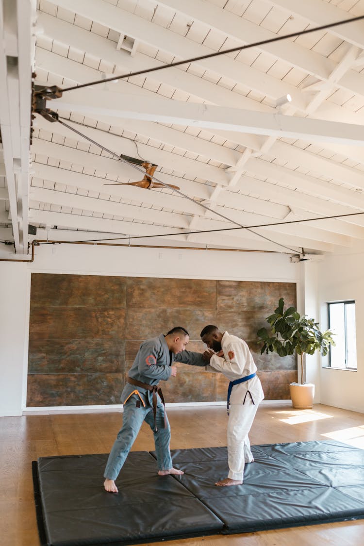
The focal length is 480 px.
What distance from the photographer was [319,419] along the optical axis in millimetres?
8164

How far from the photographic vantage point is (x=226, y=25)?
3787mm

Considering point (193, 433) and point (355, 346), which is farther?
point (355, 346)

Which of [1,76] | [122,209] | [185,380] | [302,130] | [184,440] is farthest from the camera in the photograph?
[185,380]

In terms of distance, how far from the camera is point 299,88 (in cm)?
466

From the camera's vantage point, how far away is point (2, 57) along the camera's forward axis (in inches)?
99.7

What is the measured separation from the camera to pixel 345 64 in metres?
4.03

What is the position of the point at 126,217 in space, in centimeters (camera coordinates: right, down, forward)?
(-93, -93, 797)

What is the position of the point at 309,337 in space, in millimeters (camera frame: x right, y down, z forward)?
(2430, 1217, 9078)

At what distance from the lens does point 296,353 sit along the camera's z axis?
33.3ft

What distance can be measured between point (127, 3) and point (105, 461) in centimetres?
443

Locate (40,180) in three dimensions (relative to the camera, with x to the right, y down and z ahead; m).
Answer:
(-2.09, -1.37, 7.04)

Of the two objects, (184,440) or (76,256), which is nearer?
(184,440)

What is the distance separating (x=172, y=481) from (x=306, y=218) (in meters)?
5.21

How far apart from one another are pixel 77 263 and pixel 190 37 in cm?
557

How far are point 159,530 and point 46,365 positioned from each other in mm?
5699

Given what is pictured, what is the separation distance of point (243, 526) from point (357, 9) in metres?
4.02

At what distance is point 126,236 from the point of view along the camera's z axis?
9.26m

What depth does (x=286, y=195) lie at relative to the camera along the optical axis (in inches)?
277

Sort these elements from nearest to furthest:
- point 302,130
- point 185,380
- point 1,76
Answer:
1. point 1,76
2. point 302,130
3. point 185,380

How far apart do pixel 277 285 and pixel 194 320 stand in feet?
6.67

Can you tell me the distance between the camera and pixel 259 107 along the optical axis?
497 centimetres

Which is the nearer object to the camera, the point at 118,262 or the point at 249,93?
the point at 249,93
